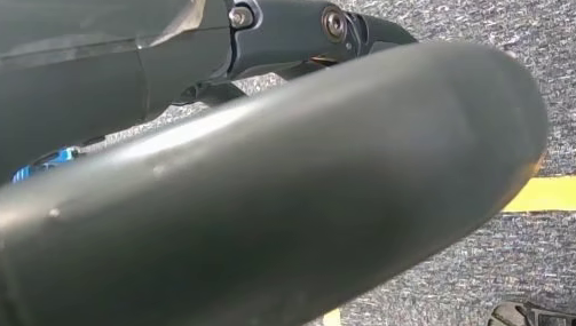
What's the camera depth reading for point (429, 324)? In inches, please.
Answer:
25.3
Roughly how far is point (554, 246) from point (427, 33) in the actual scene? In inches, please.
Answer:
12.1
checking depth order, point (427, 33) or point (554, 246) nearer the camera?
Answer:
point (554, 246)
In this picture, how far from the camera is point (560, 212)? In inches, please.
Answer:
20.8
